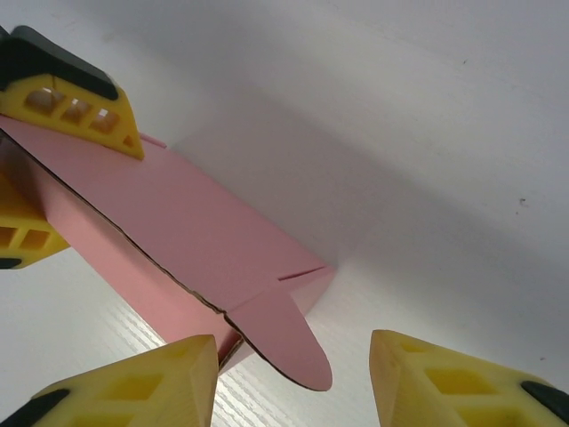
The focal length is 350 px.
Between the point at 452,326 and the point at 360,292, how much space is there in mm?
52

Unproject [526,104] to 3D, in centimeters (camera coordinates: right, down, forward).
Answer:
(14.0, -6.4, 20.1)

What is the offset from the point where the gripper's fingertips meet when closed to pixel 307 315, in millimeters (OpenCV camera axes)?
(11, 25, 112)

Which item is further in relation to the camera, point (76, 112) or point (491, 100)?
point (491, 100)

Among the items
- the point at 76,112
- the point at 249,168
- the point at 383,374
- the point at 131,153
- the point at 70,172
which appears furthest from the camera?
the point at 249,168

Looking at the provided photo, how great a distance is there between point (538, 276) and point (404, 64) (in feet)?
0.48

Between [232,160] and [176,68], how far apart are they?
9.3cm

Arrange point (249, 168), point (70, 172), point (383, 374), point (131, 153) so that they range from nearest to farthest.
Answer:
1. point (383, 374)
2. point (70, 172)
3. point (131, 153)
4. point (249, 168)

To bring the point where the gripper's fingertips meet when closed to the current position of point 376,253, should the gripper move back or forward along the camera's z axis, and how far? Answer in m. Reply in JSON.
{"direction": "forward", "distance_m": 0.110}

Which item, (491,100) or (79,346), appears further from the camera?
(79,346)

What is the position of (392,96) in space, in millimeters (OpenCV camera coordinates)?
(68, -74, 221)

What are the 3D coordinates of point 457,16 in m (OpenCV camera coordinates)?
(0.110, -0.127, 0.221)

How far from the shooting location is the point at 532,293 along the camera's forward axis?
7.13 inches

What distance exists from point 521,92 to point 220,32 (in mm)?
209

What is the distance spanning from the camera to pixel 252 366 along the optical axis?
0.21 metres

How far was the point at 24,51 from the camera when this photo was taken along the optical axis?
0.14m

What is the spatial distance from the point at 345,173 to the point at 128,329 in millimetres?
176

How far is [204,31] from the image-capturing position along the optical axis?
10.49 inches

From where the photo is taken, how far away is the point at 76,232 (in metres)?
0.14

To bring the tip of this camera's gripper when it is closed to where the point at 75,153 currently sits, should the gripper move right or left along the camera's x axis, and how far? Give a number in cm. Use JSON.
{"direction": "left", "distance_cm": 9.3}

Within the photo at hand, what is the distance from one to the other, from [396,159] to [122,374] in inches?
7.31

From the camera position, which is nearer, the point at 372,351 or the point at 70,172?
the point at 372,351

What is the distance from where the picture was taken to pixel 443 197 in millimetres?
201

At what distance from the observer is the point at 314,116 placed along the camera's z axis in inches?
9.07

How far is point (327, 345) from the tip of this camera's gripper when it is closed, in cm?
11.6

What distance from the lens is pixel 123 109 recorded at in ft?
0.57

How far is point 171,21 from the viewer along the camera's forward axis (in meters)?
0.28
